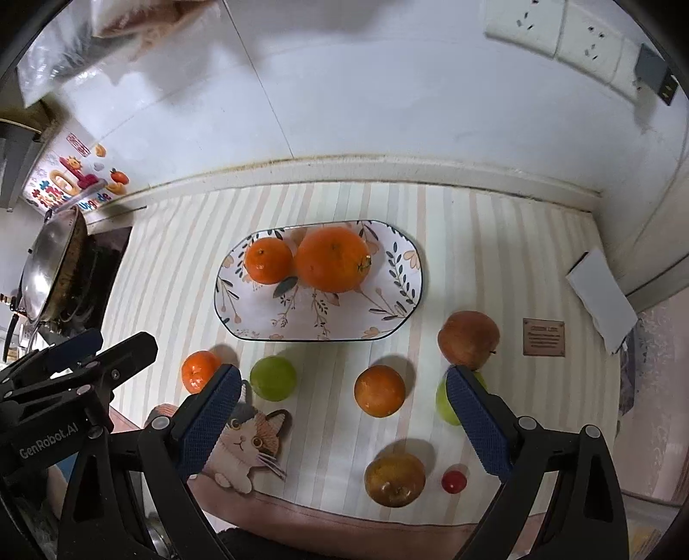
Between the spot at pixel <180, 352> and the spot at pixel <540, 393>, the one closer to the camera is the spot at pixel <540, 393>.
The spot at pixel <286, 474> has a depth from the camera of 27.2 cm.
The image puts the spot at pixel <365, 110> at a depth of 28.4 cm.
Measured from the camera, the spot at pixel <417, 443> is 26.3 cm away.
From the lens, the spot at pixel <157, 199> is about 48.7 cm away.
A straight line from the spot at pixel <540, 393> to the spot at pixel <417, 443> would be 17.1 cm long.
Looking through the camera, the spot at pixel <335, 279> is about 27.7 cm away.
